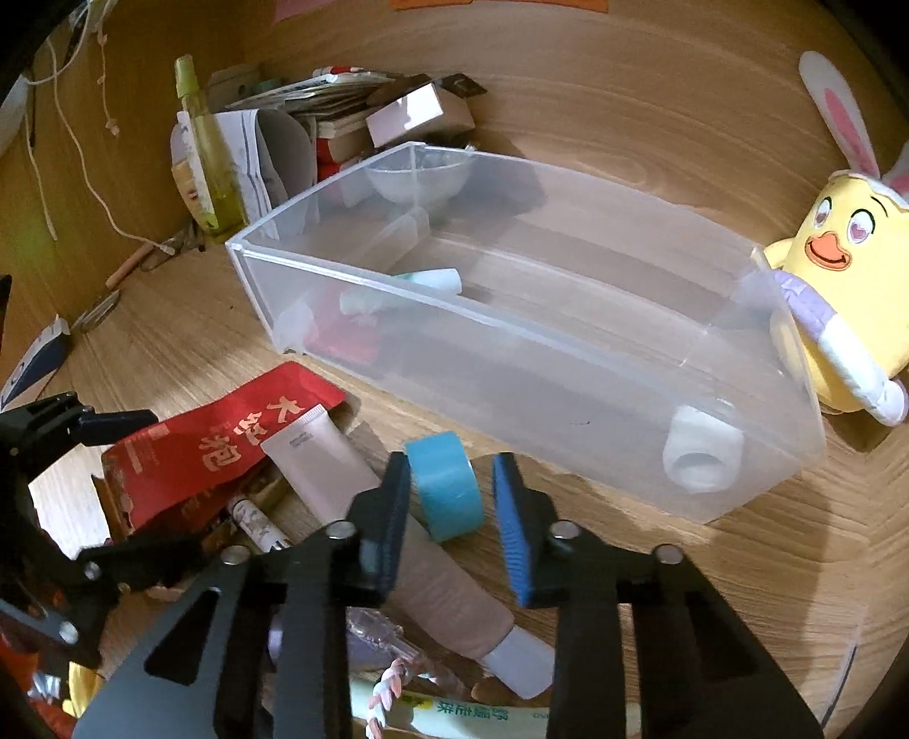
(1) How much jaw opening does the blue tape roll require (metres)?
Solution: 0.019 m
(2) distance camera the blue tape roll
In metres, please.
Solution: 0.109 m
